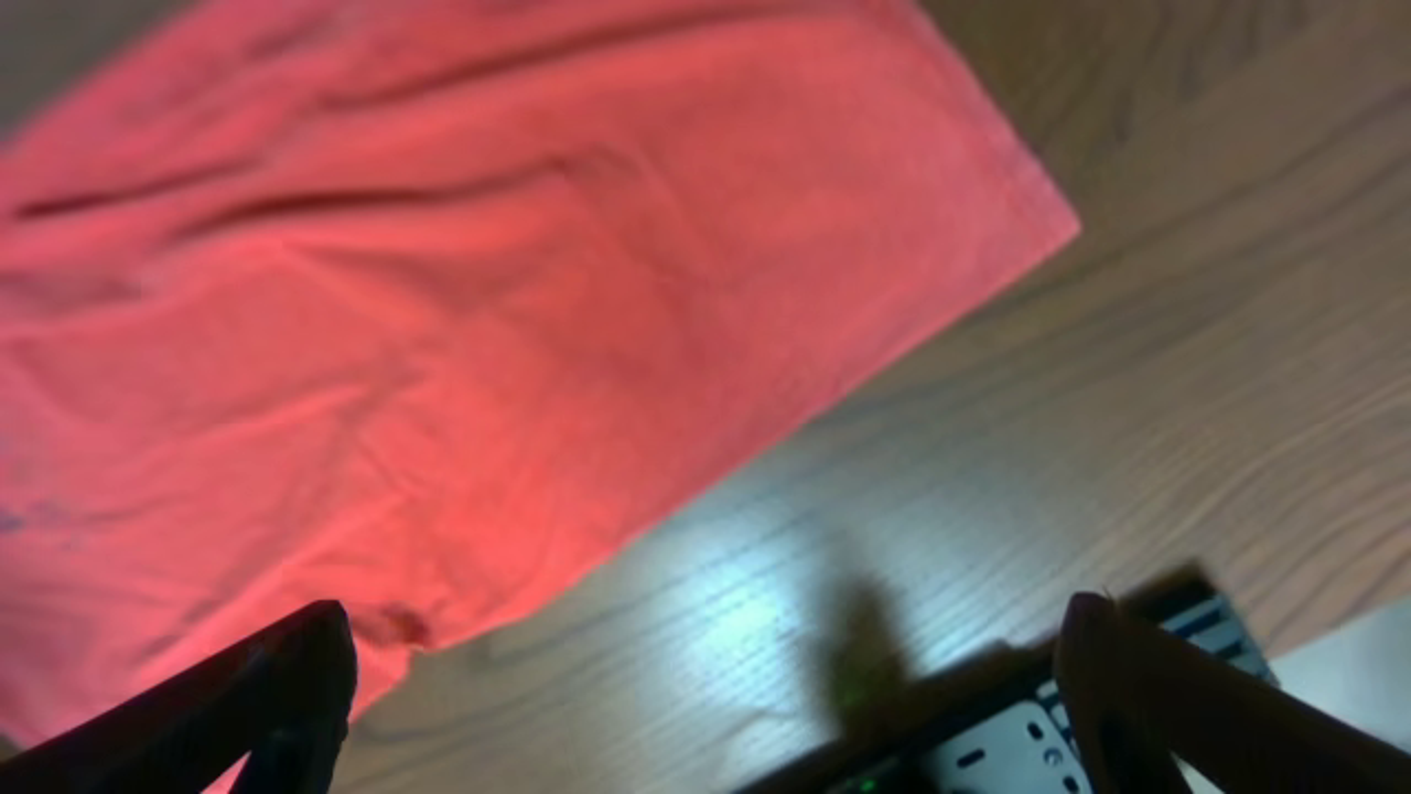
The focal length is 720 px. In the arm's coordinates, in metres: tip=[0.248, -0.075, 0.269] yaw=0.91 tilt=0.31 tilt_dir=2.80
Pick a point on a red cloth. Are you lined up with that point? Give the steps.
Red cloth: at (457, 261)
Spot straight below the gripper: (756, 388)
Error right in the picture: about -0.159 m
Error up in the picture: about 0.066 m
Picture right, in the arm's axes = (cos(yaw), sin(yaw)) = (cos(0.91), sin(0.91)) = (0.614, 0.790)
Picture up, in the arm's axes = (-sin(yaw), cos(yaw)) = (-0.790, 0.614)
Move = error right * picture right + error up * picture up = -0.159 * (0.614, 0.790) + 0.066 * (-0.790, 0.614) = (-0.150, -0.085) m
Goal = tip + move = (0.248, -0.075) + (-0.150, -0.085) = (0.098, -0.160) m
Length of the move = sqrt((-0.150)^2 + (-0.085)^2) = 0.172 m
Lined up (within 0.02 m)? 0.172 >= 0.02, so no
